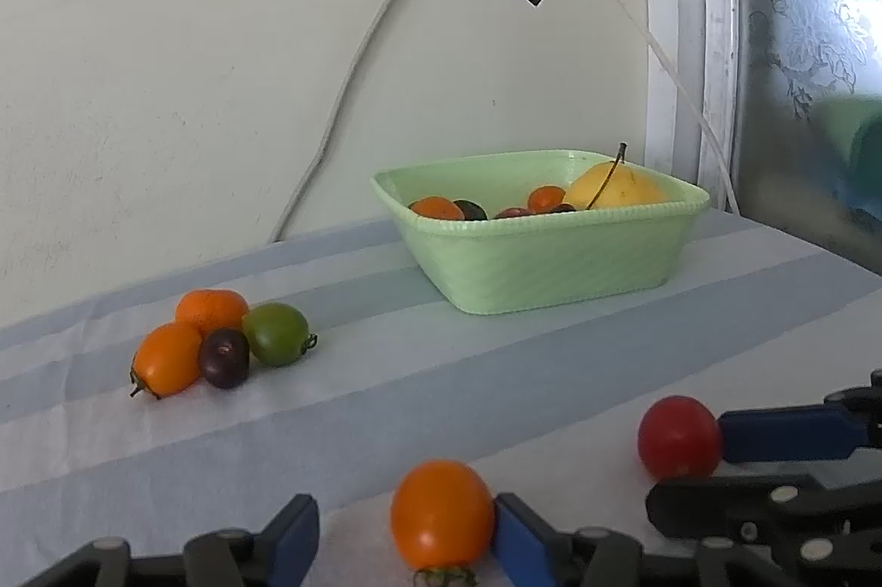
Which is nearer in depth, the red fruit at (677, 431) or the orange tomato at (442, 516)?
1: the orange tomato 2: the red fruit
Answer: 1
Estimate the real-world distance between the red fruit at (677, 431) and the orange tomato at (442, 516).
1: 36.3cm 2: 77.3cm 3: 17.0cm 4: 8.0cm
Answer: 4
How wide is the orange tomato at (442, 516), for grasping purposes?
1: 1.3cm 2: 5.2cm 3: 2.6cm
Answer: 3
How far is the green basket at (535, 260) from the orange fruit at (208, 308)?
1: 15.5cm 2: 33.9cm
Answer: 1
